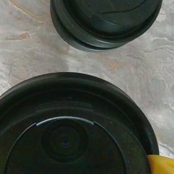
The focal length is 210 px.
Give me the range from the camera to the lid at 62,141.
Roughly 8.0 cm.
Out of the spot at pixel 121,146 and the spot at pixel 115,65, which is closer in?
The spot at pixel 121,146.
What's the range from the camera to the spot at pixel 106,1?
Roughly 15.4 cm.
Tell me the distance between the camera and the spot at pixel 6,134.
Roughly 7.5 cm.
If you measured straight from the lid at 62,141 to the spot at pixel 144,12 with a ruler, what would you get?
Roughly 12.3 cm.
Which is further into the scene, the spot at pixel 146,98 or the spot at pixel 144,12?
The spot at pixel 146,98.
